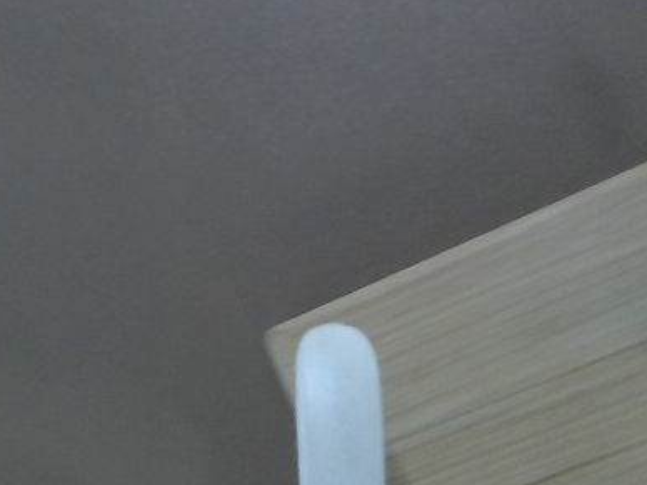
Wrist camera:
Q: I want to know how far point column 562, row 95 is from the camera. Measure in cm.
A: The camera is 22.8 centimetres from point column 562, row 95.
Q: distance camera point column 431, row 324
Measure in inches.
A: Maybe 8.5 inches.
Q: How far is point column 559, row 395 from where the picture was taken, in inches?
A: That's 8.2 inches.
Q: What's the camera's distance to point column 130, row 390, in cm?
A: 24.6 centimetres from the camera.
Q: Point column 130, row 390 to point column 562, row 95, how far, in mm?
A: I'd say 161 millimetres.
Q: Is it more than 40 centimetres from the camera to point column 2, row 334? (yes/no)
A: No
